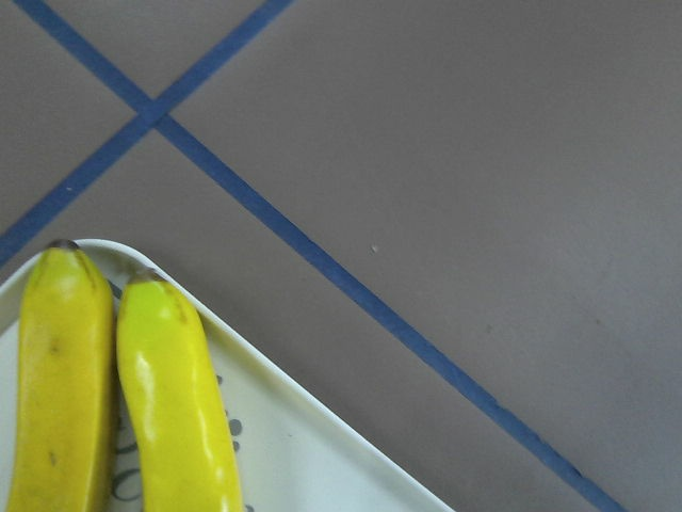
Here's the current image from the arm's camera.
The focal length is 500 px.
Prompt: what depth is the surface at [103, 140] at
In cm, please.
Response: 23.2cm

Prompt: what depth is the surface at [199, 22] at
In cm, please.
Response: 25.1cm

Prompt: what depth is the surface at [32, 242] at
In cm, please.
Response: 21.8cm

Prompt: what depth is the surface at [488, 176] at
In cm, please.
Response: 28.2cm

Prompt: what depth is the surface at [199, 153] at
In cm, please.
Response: 24.3cm

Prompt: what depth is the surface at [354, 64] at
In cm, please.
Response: 27.0cm

